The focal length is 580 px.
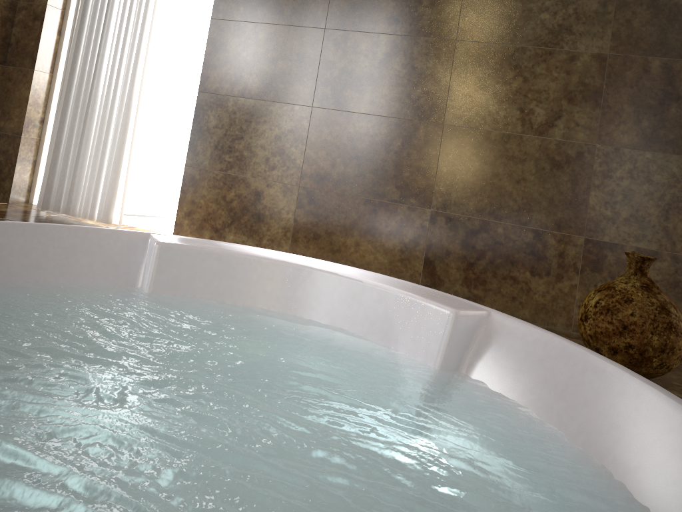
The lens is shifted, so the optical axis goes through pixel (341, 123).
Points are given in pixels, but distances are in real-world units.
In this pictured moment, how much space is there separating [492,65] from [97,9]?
1.97 metres

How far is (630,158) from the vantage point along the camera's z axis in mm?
2171

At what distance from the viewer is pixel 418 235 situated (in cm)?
237

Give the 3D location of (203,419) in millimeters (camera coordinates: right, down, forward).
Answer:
(-211, 454, 884)

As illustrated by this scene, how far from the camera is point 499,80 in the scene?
7.68 ft

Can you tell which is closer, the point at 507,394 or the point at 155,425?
the point at 155,425

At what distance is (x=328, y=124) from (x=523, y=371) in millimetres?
1498

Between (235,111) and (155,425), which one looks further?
(235,111)

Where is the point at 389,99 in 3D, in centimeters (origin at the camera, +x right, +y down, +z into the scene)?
(21, -10, 247)

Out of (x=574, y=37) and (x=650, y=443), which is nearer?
(x=650, y=443)

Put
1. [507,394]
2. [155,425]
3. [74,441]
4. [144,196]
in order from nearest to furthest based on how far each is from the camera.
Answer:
1. [74,441]
2. [155,425]
3. [507,394]
4. [144,196]

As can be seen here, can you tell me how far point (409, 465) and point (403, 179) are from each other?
1599 millimetres

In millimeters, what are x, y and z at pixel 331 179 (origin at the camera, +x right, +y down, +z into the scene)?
(-42, 245, 2508)

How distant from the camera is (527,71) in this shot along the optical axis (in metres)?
2.31

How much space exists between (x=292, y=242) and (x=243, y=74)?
80 centimetres

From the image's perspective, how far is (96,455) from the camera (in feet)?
2.45

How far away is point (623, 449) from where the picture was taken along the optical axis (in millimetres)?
929

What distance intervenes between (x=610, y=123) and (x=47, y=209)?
2604mm

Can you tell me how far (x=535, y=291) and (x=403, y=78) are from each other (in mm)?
1000

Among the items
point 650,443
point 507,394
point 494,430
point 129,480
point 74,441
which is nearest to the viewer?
point 129,480

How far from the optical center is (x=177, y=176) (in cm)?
365

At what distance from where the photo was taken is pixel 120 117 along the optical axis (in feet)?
9.21

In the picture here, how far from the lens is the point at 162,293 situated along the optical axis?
1524mm
